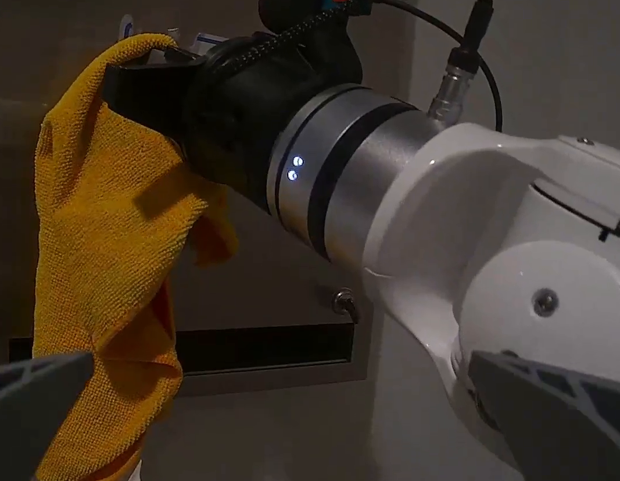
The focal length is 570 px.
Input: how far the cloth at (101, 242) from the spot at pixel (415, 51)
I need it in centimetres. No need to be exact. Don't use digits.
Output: thirty-seven centimetres
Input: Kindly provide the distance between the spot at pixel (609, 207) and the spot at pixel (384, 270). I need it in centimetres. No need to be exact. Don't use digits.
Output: eight centimetres
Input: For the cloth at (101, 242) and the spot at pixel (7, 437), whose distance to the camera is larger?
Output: the cloth at (101, 242)
